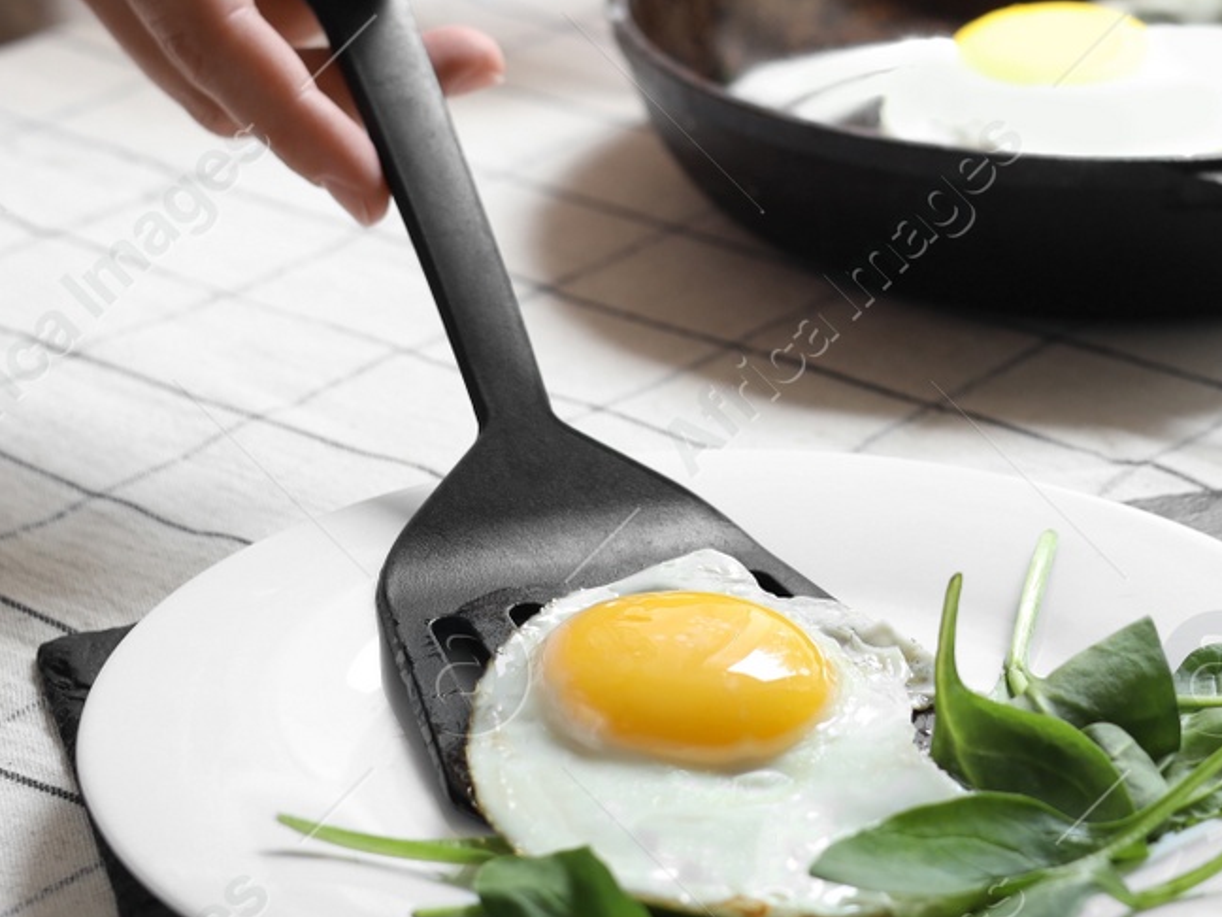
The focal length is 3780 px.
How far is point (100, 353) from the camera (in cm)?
80.4
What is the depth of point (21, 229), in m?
0.869
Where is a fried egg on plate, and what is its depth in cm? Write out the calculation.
Location: (704, 744)
Edges: (476, 708), (958, 785)
Apparent size = √((958 − 476)² + (785 − 708)²) = 488 px
Real size ≈ 7.7 cm
Depth = focal length × real size / apparent size = 3780 × 7.7 / 488 = 59.6 cm
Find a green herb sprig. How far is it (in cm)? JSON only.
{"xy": [943, 855], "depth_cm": 56.8}
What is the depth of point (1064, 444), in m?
0.756
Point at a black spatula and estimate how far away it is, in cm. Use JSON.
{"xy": [517, 453], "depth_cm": 66.9}
